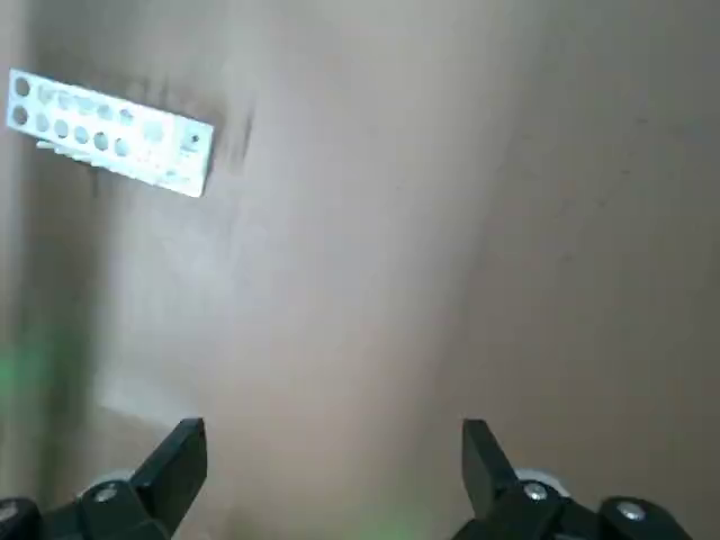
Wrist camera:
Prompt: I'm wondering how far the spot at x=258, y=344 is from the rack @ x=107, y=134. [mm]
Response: 335 mm

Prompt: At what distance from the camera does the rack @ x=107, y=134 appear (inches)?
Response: 20.3 in

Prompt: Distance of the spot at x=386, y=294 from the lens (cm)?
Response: 58.9 cm

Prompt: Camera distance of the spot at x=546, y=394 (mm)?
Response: 574 mm

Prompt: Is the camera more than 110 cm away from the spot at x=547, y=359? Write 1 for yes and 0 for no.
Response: 0

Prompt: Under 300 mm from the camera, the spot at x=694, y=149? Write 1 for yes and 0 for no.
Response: 0

